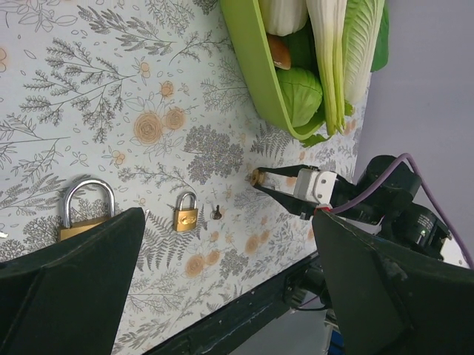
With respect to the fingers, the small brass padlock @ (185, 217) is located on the left.
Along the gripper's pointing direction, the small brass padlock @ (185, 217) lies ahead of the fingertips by 15cm.
